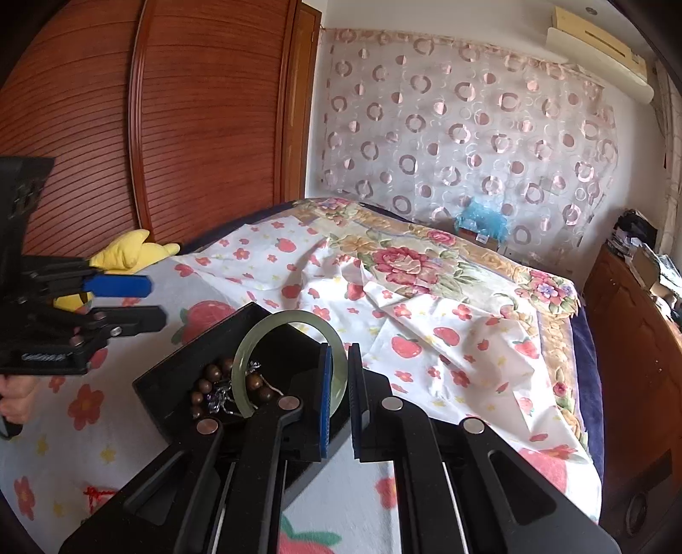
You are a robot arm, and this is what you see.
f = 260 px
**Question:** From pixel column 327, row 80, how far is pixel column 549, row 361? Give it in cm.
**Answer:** 230.2 cm

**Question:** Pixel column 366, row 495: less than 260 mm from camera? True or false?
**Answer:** true

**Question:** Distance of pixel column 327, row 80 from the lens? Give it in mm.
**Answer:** 1644 mm

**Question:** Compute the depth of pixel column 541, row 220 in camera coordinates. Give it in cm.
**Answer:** 137.8 cm

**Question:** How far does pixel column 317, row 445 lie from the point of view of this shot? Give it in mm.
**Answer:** 67 mm

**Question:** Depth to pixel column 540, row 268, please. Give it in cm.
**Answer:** 149.4 cm

